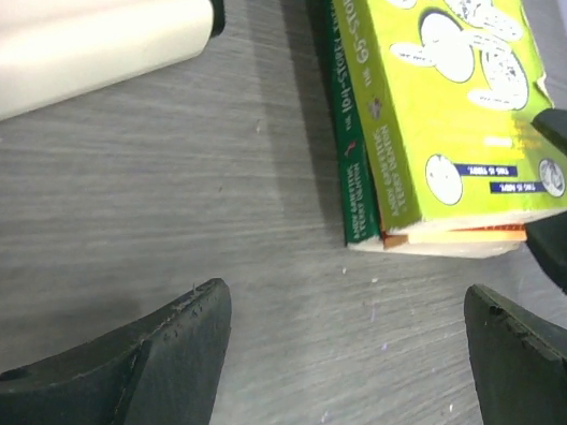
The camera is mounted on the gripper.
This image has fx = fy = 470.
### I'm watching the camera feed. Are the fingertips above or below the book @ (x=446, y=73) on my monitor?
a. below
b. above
a

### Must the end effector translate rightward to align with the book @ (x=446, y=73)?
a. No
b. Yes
b

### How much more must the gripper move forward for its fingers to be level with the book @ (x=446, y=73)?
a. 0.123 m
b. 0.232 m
a

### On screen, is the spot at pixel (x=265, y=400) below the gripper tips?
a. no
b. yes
b

